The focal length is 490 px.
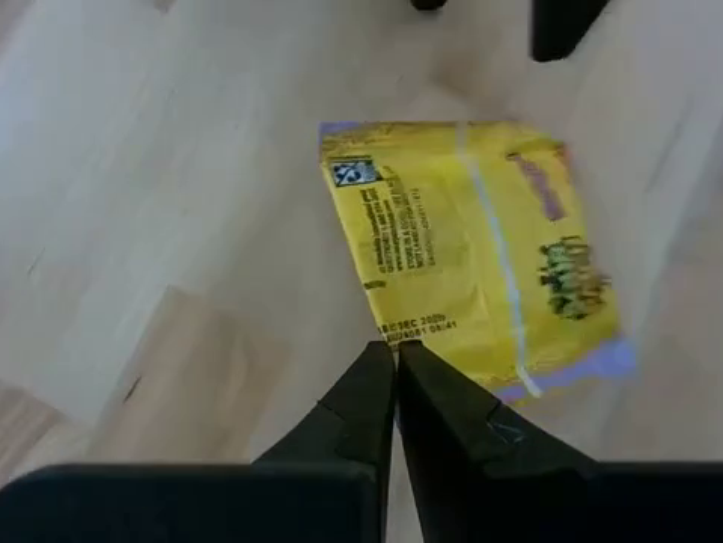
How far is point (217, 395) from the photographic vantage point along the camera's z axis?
0.145 meters

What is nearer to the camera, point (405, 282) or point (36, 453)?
point (405, 282)

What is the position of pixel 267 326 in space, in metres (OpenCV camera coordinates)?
(-0.029, 0.017, 0.148)

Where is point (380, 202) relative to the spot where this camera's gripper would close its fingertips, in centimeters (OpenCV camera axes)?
(-0.3, -3.7, 1.0)

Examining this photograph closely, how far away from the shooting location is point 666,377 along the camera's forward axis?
0.476 ft

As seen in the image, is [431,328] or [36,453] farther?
[36,453]

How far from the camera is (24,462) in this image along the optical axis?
142mm

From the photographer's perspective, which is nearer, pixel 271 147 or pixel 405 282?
pixel 405 282

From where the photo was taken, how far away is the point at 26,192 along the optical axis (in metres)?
0.153

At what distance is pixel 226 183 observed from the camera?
154mm

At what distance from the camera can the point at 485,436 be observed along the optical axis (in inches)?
2.53

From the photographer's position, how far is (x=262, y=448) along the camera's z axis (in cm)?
14.3

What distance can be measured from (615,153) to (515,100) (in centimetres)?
3.5

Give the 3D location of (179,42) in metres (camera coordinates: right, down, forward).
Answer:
(-0.060, -0.076, 0.160)

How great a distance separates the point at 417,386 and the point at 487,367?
42 mm

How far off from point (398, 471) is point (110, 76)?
0.509 feet

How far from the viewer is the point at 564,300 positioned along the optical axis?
0.423 ft

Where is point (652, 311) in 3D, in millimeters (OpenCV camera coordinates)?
(88, 12, 148)

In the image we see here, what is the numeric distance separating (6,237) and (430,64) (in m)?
0.147

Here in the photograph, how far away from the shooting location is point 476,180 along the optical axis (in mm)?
130

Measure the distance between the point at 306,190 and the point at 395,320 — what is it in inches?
2.36

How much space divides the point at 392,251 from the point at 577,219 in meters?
0.057

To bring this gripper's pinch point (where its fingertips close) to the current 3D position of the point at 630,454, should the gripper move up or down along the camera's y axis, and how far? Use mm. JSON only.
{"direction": "down", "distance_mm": 33}

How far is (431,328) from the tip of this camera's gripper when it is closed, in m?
0.013

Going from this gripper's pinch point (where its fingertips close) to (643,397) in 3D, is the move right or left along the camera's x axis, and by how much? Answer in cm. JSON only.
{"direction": "right", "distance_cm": 7.6}
